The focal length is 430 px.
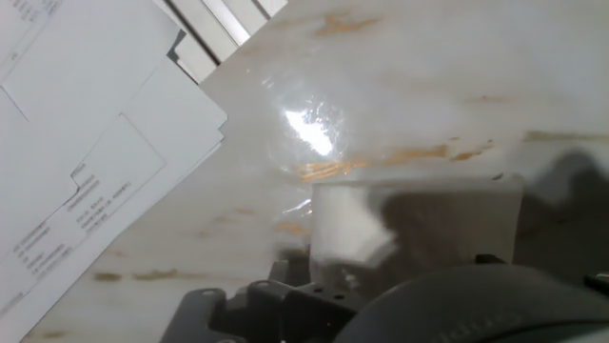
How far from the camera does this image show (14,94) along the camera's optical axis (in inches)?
11.94

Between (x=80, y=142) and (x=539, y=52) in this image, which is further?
(x=80, y=142)

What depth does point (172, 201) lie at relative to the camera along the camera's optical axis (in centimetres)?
29.7

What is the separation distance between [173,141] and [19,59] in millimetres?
125

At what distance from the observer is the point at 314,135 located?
0.289 meters

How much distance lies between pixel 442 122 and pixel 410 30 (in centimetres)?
6.4

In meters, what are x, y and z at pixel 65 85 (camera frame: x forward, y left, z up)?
(0.301, 0.171, 0.061)

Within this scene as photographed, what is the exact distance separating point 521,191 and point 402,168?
7.7cm

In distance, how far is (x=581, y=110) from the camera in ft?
0.905

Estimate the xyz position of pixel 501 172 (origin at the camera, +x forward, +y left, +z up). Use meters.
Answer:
(0.281, -0.124, 0.000)

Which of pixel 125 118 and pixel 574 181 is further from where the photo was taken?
pixel 125 118

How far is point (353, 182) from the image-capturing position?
0.288m

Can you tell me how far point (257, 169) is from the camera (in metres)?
0.292

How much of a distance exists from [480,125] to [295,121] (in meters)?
0.121

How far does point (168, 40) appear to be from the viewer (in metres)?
0.295

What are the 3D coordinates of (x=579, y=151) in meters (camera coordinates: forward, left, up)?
(0.276, -0.172, 0.014)

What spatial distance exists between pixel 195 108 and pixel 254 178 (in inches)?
2.48

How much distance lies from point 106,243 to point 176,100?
0.111 meters

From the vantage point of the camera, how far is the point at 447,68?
11.10 inches

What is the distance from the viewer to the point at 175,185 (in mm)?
296

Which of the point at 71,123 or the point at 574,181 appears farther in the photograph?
the point at 71,123
